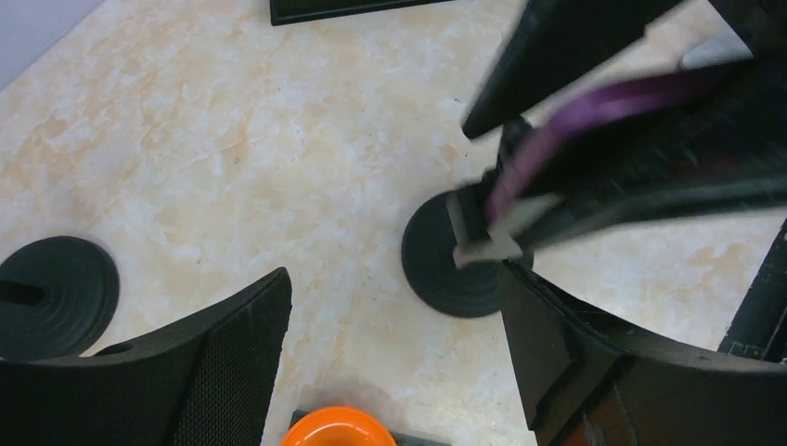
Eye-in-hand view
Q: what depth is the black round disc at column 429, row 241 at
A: 0.346 meters.
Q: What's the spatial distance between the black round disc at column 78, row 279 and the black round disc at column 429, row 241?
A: 0.304 meters.
